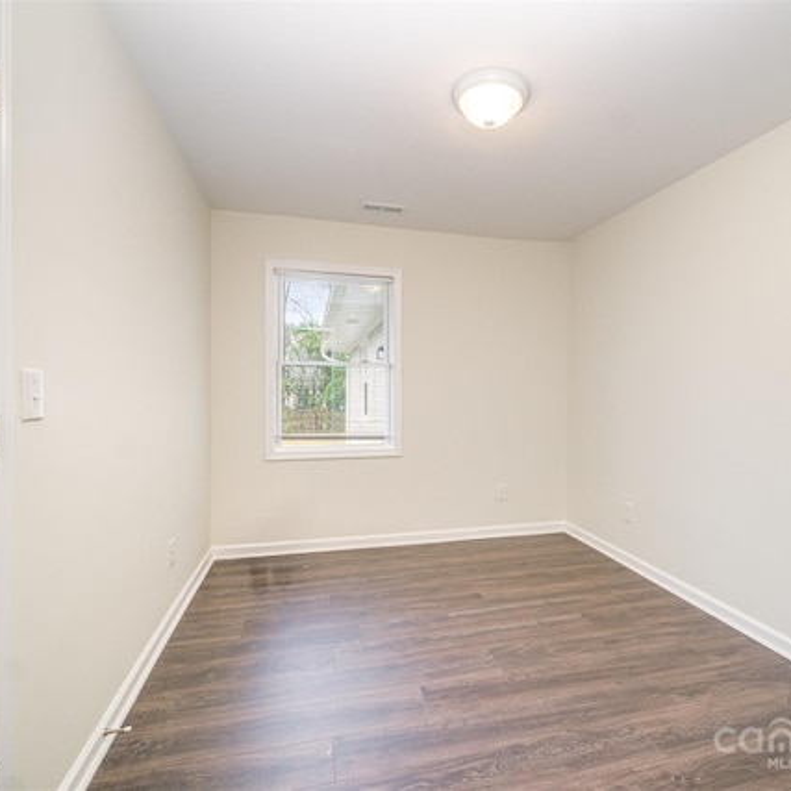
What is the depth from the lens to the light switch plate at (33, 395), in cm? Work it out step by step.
Edge pixels: (32, 368), (32, 421)
Actual span parallel to the image plane ≈ 13.5 cm
Apparent span = 421 - 368 = 53 px
Focal length ≈ 460 px
Distance from the camera = focal length · actual span / apparent span = 460 · 13.5 / 53 = 117.2 cm
